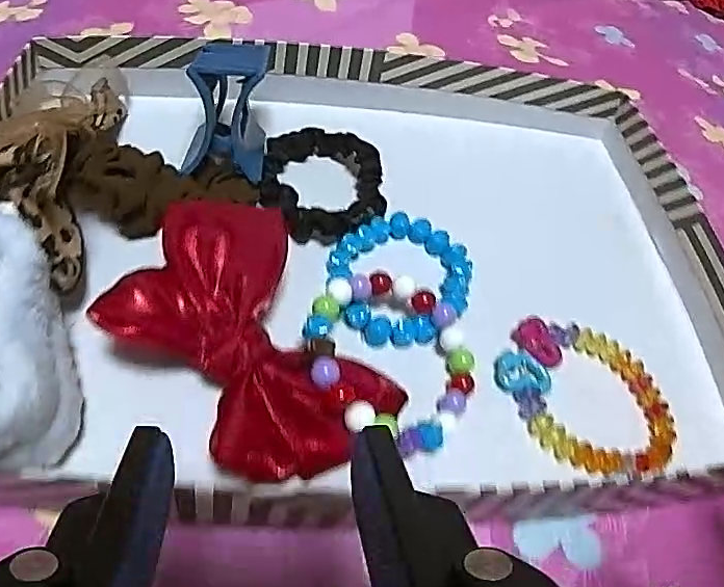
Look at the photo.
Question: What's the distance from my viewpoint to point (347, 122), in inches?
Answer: 12.6 in

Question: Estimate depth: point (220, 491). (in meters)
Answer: 0.155 m

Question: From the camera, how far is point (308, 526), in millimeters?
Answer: 186 mm

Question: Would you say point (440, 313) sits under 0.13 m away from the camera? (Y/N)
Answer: N

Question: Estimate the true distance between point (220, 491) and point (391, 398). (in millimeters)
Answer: 74 mm

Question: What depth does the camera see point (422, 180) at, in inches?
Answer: 11.9 in

